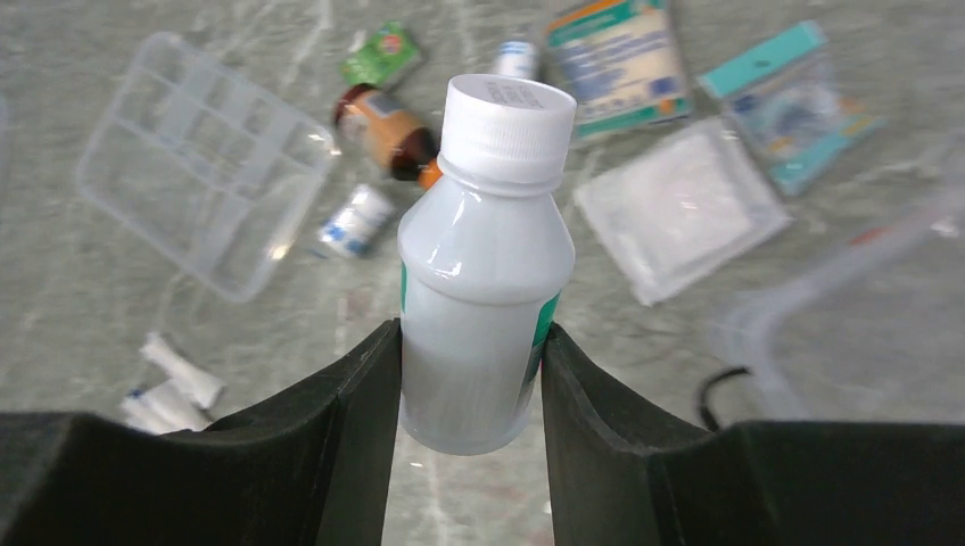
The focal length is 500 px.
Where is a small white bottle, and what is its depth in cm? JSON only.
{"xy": [517, 59], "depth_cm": 34.0}
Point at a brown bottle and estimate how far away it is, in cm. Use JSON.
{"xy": [373, 120], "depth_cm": 34.6}
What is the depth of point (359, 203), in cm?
35.6
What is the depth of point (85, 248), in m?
0.445
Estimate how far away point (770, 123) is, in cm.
31.9
